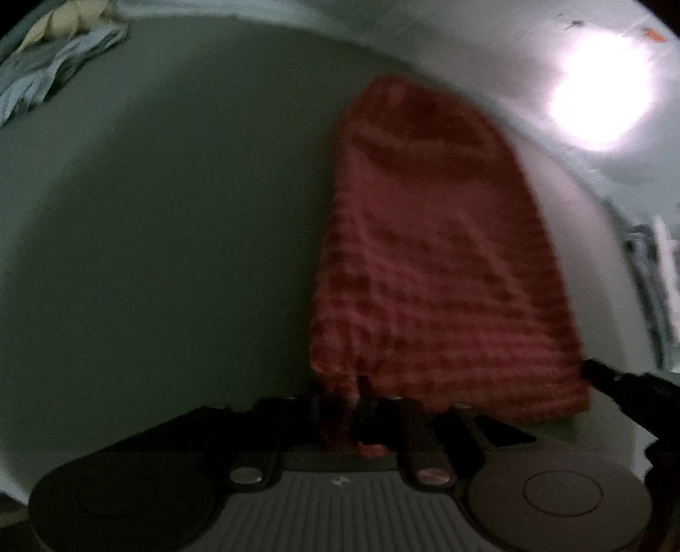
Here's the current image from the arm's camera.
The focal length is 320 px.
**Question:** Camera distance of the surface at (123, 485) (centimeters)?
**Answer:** 4.9 cm

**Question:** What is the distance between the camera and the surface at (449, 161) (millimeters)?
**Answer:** 262 mm

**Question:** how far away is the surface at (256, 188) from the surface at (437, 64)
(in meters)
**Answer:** 0.451 m

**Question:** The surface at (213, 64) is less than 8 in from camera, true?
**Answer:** no

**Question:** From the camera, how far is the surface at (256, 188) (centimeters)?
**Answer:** 22.2 cm

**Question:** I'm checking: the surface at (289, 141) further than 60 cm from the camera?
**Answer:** no

